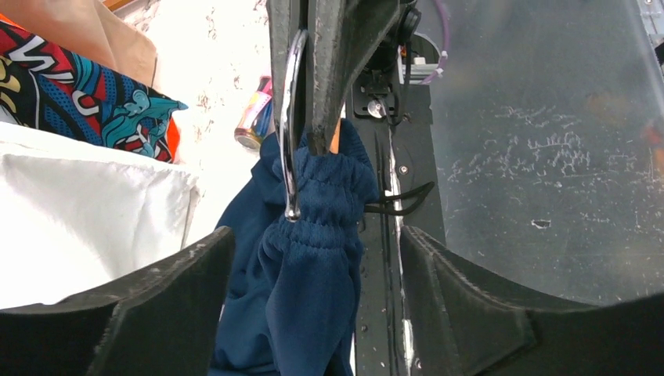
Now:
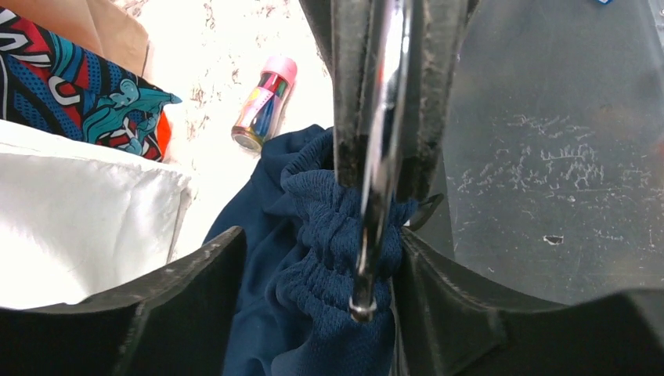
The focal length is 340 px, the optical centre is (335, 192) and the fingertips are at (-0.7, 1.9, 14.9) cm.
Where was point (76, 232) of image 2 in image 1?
[100, 226]
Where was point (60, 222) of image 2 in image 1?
[86, 217]
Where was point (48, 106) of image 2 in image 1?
[72, 117]
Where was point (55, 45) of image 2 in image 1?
[76, 64]
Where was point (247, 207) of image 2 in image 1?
[250, 201]
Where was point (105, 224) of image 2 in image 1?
[124, 219]
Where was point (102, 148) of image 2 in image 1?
[120, 152]
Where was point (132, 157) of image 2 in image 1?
[146, 159]
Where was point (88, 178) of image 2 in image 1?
[109, 179]
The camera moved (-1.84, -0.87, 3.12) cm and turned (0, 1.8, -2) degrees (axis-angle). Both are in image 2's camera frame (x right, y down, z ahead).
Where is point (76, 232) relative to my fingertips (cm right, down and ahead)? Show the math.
Match in image 1: (100, 226)
Lens distortion: small
Corrected for the turn = (100, 226) rotated by (0, -1.8, 2) degrees = (83, 218)
Shift in y = 218 - 232 = -14 px
Pixels from centre = 218 - 192 = 26 px
Depth = (focal length * move down - pixels from centre * move ahead) / shift = (340 * (-0.87) - 26 * 3.12) / (-14) = (-295.8 - 81.12) / (-14) = -376.92 / (-14) = 26.9 cm
Right of the camera: about -20.8 cm
Down from the camera: about 3.2 cm
From the fingertips = (right, down, depth) - fingertips = (-20.8, 3.2, 26.9) - (-0.7, 1.9, 14.9) = (-20.1, 1.3, 12.0) cm
Would the fingertips close on that exact spot? no
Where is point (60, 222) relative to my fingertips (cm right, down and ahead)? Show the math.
Match in image 1: (86, 217)
Lens distortion: small, but the point shifts too little to triangulate reliably
Estimated depth: about 25.0 cm
Right of the camera: about -20.5 cm
Down from the camera: about 2.2 cm
From the fingertips = (right, down, depth) - fingertips = (-20.5, 2.2, 25.0) - (-0.7, 1.9, 14.9) = (-19.8, 0.3, 10.1) cm
Would the fingertips close on that exact spot? no
